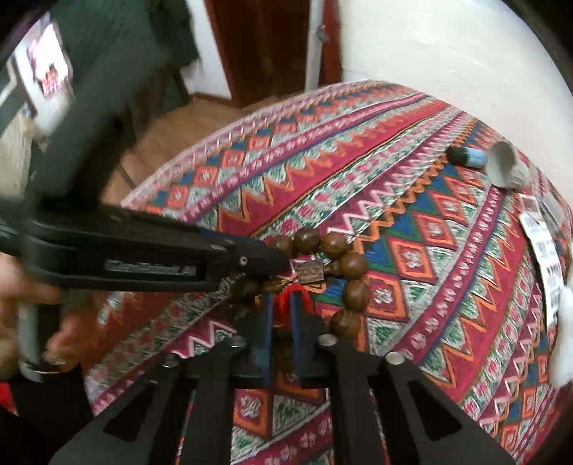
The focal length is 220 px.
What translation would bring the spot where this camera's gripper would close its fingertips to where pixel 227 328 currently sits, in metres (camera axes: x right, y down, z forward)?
(-0.037, 0.019, 0.006)

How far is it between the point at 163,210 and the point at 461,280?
285 millimetres

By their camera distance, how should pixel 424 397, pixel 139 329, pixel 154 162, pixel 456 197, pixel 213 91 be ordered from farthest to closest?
pixel 213 91
pixel 154 162
pixel 456 197
pixel 139 329
pixel 424 397

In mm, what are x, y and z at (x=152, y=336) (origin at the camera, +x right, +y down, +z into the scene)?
(-99, 70, 136)

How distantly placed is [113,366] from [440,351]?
250 mm

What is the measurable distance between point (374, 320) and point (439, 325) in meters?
0.051

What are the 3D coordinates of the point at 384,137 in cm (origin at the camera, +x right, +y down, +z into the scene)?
(12.6, -13.3, 22.9)

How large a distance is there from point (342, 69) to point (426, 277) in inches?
29.85

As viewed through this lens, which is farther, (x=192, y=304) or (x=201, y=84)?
(x=201, y=84)

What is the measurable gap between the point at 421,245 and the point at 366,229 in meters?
0.048

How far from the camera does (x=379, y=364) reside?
0.065 meters

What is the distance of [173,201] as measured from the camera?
0.213 metres

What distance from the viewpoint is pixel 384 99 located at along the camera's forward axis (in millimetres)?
303

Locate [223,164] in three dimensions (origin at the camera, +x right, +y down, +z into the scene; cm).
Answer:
(-6.8, -9.2, 23.5)

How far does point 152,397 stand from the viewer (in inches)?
1.92

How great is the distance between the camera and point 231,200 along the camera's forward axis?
19.9 cm

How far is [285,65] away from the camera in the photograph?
1.146 meters

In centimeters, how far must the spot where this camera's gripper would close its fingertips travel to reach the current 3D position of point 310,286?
2.5

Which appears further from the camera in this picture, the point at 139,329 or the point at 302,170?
the point at 302,170

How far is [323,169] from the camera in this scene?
0.673ft

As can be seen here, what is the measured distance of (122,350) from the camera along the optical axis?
0.426 feet

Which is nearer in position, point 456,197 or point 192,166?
point 456,197

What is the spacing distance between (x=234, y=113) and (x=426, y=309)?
1653mm

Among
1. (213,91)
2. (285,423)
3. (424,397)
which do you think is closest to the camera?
(424,397)

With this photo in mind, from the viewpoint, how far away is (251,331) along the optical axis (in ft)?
0.280

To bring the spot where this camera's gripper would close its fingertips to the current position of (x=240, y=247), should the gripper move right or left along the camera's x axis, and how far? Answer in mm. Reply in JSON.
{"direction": "left", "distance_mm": 25}

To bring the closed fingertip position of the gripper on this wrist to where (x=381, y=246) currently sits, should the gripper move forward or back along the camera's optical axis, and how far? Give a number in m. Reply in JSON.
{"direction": "forward", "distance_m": 0.024}
